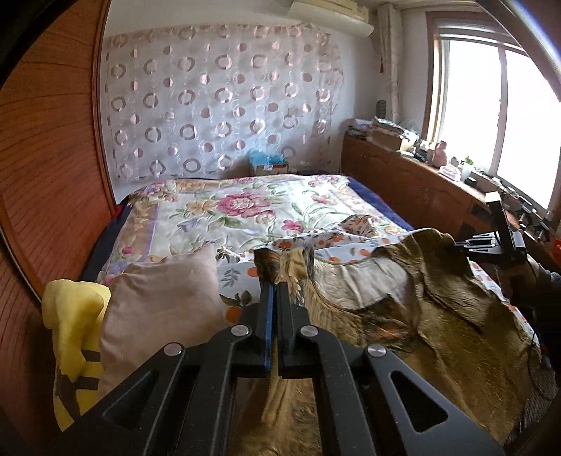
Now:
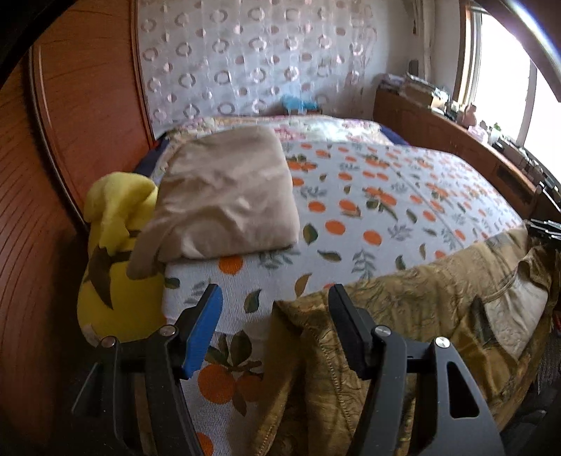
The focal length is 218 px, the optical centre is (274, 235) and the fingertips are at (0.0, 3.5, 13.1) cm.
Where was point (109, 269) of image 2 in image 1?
[75, 393]
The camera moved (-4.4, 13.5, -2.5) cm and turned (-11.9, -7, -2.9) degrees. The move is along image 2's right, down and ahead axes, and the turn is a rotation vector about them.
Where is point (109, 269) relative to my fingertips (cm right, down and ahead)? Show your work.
Same point in image 1: (75, 393)
Lens distortion: too large to triangulate
Depth ≈ 24.4 cm
Right of the camera ≈ -23.7 cm
Down from the camera ≈ 4.8 cm
Offset = (right, down, depth) − fingertips = (-23.7, 4.8, 24.4) − (0.0, 3.5, 13.1) = (-23.7, 1.3, 11.3) cm
Would the fingertips close on that exact spot? no
